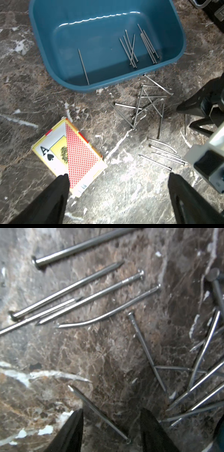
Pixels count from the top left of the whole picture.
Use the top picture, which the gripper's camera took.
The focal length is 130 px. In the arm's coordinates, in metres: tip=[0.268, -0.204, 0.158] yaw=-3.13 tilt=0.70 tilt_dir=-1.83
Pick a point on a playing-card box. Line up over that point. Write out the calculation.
Playing-card box: pixel (69, 153)
Where the gripper would land: (102, 154)
Offset right in the picture ≈ -0.055 m
Offset up in the picture ≈ 0.005 m
Picture right, in the arm's axes = (cos(yaw), sin(yaw)) = (cos(-3.13), sin(-3.13)) = (-1.000, -0.012)
Picture up, in the arm's axes = (-sin(yaw), cos(yaw)) = (0.012, -1.000)
Move = offset right · picture right + offset up · picture up = -0.055 · (-1.000, -0.012) + 0.005 · (0.012, -1.000) = (0.055, -0.004) m
New position = tip + move = (0.268, -0.204) + (0.055, -0.004) = (0.323, -0.208) m
Length of the move = √(0.055² + (-0.004)²) = 0.055 m
Lined up before the move (within 0.02 m)? 0.055 ≥ 0.02, so no
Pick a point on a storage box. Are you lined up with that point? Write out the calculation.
Storage box: pixel (90, 32)
Where the gripper would land: (102, 154)
Offset right in the picture ≈ -0.030 m
Offset up in the picture ≈ 0.226 m
Picture right, in the arm's axes = (cos(yaw), sin(yaw)) = (cos(-3.13), sin(-3.13)) = (-1.000, -0.012)
Picture up, in the arm's axes = (-sin(yaw), cos(yaw)) = (0.012, -1.000)
Move = offset right · picture right + offset up · picture up = -0.030 · (-1.000, -0.012) + 0.226 · (0.012, -1.000) = (0.033, -0.226) m
New position = tip + move = (0.268, -0.204) + (0.033, -0.226) = (0.301, -0.430) m
Length of the move = √(0.033² + (-0.226)²) = 0.228 m
Lined up (within 0.02 m)? 0.228 ≥ 0.02, so no
